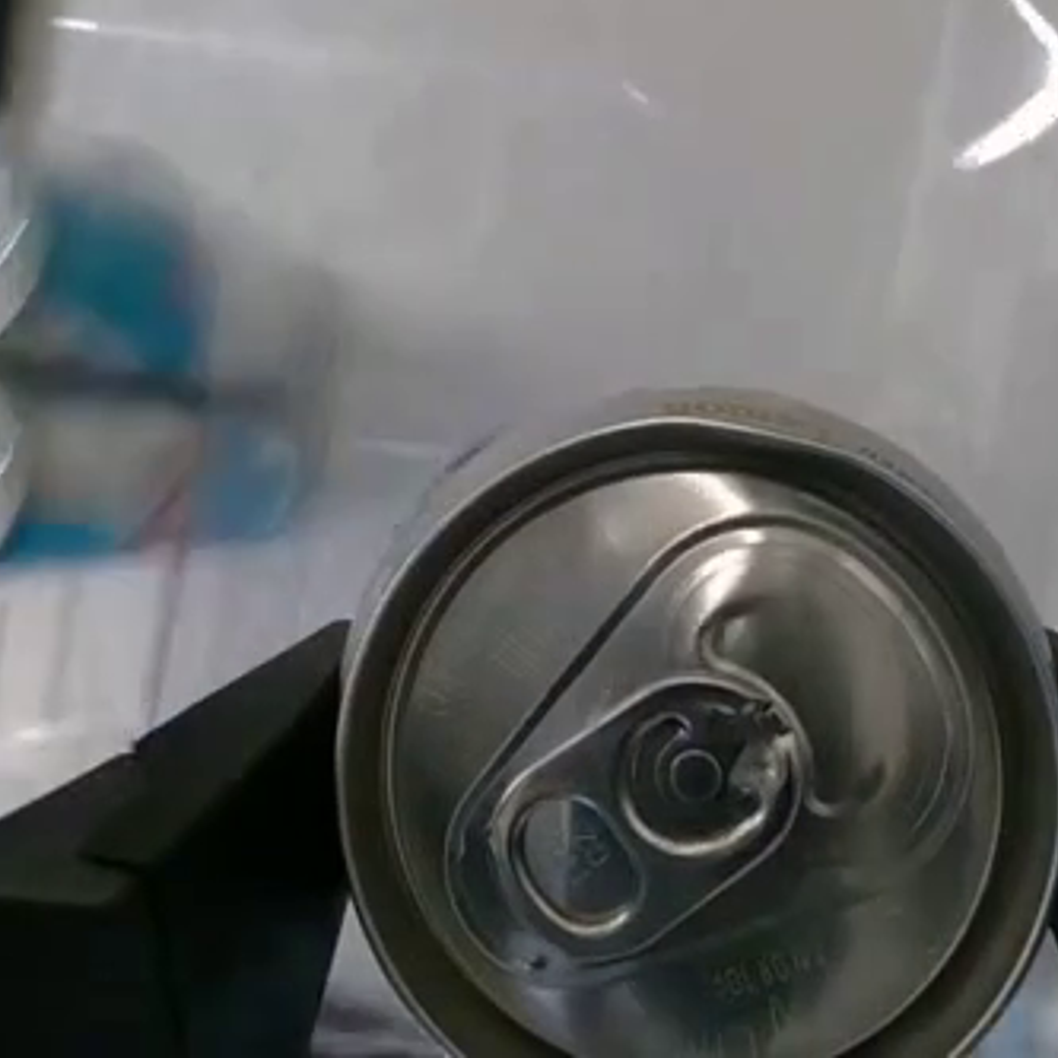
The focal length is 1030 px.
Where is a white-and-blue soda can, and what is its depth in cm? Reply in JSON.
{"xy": [42, 468], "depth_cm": 26.0}
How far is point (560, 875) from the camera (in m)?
0.077
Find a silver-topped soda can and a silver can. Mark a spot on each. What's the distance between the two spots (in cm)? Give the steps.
Silver-topped soda can: at (36, 265), depth ~ 25.2 cm
Silver can: at (700, 745), depth ~ 7.4 cm
Offset in the image plane ~ 16.5 cm
Depth offset = 25.2 - 7.4 = 17.8 cm
Total distance = sqrt(offset in the image plane**2 + depth offset**2) = sqrt(16.5**2 + 17.8**2) = 24.3 cm
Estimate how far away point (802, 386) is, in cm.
33.4
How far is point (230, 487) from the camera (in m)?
0.342
